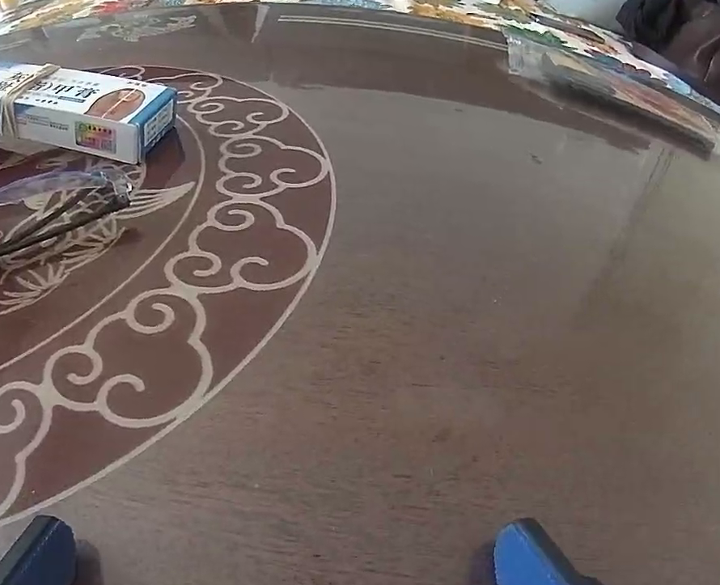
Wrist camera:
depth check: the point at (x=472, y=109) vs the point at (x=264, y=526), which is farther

the point at (x=472, y=109)

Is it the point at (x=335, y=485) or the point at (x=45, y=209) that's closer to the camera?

the point at (x=335, y=485)

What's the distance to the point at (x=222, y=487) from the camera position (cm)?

11.2cm

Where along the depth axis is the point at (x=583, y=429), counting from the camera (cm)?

13.8cm

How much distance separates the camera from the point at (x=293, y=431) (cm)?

12.6cm

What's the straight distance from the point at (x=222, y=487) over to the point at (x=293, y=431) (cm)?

2.4cm

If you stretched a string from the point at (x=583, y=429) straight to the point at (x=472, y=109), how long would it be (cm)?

20.8cm

